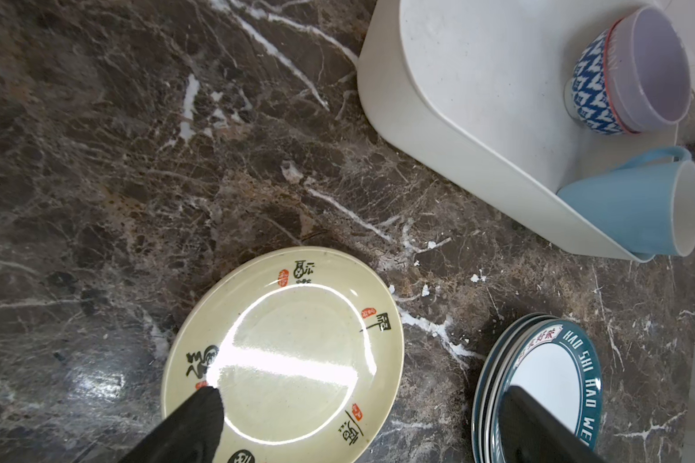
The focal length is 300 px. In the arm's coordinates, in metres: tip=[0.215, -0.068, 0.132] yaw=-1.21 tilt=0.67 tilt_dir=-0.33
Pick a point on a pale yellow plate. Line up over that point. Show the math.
Pale yellow plate: at (290, 336)
Going straight down, the gripper lands at: (276, 325)
Gap right in the picture ~ 0.010 m
Gap up in the picture ~ -0.008 m
Picture right, in the arm's axes = (cos(yaw), sin(yaw)) = (cos(-1.21), sin(-1.21)) = (0.353, -0.936)
Picture up, in the arm's axes = (-sin(yaw), cos(yaw)) = (0.936, 0.353)
Move = gap right * picture right + gap up * picture up = 0.010 * (0.353, -0.936) + (-0.008) * (0.936, 0.353) = (-0.004, -0.012) m
Goal = tip + move = (0.215, -0.068) + (-0.004, -0.012) = (0.211, -0.080) m
Distance to move = sqrt((-0.004)**2 + (-0.012)**2) = 0.013 m
Already lined up (within 0.02 m)? 0.013 < 0.02, so yes
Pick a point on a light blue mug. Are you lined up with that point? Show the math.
Light blue mug: at (641, 202)
Going straight down, the gripper lands at: (276, 325)
Gap right in the picture ~ 0.312 m
Gap up in the picture ~ 0.087 m
Picture right, in the arm's axes = (cos(yaw), sin(yaw)) = (cos(-1.21), sin(-1.21)) = (0.353, -0.936)
Picture up, in the arm's axes = (-sin(yaw), cos(yaw)) = (0.936, 0.353)
Move = gap right * picture right + gap up * picture up = 0.312 * (0.353, -0.936) + 0.087 * (0.936, 0.353) = (0.192, -0.261) m
Goal = tip + move = (0.215, -0.068) + (0.192, -0.261) = (0.407, -0.329) m
Distance to move = sqrt(0.192**2 + (-0.261)**2) = 0.324 m
Lined up (within 0.02 m)? 0.324 >= 0.02, so no
